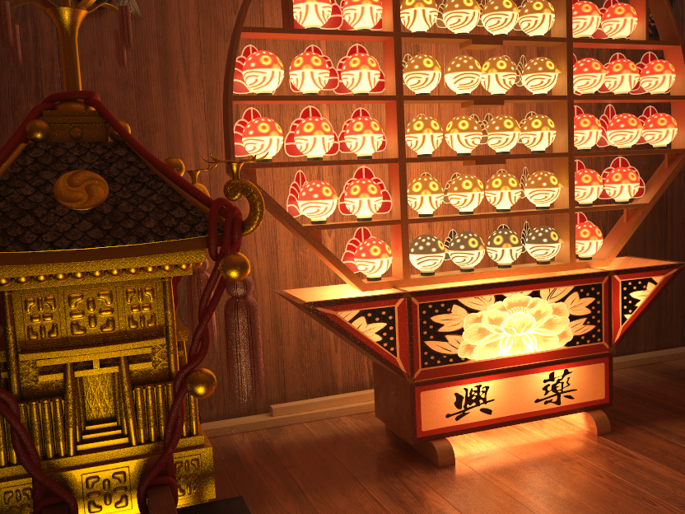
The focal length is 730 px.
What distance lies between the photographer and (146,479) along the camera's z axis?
1278 millimetres

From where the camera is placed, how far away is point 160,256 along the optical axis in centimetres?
130

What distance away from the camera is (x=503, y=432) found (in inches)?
112

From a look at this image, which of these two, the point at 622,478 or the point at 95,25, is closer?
the point at 622,478

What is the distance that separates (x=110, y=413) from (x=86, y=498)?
0.15 metres

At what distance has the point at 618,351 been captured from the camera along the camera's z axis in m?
3.78

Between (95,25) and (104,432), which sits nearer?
(104,432)

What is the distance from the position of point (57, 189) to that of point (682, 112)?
2685mm

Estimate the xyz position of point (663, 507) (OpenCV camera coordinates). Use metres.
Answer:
(0.96, 0.75, 2.14)

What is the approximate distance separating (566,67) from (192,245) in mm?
2038

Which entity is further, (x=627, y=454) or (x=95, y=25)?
(x=95, y=25)

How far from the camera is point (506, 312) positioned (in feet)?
8.72

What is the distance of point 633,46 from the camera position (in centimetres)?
295

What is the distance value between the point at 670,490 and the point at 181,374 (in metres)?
1.72

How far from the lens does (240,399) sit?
4.22 ft

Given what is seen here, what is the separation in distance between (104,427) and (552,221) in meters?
2.71

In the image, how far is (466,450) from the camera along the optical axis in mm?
2686

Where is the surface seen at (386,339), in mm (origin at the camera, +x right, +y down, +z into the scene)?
(152, 285, 2504)

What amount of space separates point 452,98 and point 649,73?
3.10 ft

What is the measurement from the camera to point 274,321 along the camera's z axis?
3148 mm

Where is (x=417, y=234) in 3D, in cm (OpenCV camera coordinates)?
(34, -10, 334)

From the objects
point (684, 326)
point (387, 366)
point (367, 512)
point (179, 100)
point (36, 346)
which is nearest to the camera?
point (36, 346)

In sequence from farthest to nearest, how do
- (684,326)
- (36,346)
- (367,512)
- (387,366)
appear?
(684,326), (387,366), (367,512), (36,346)
